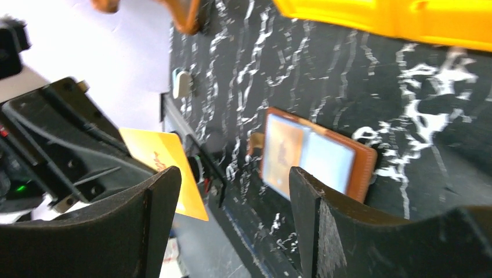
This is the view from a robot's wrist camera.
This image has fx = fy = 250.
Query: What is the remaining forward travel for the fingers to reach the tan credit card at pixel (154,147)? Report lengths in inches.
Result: roughly 1 inch
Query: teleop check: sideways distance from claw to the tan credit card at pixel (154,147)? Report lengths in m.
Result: 0.06 metres left
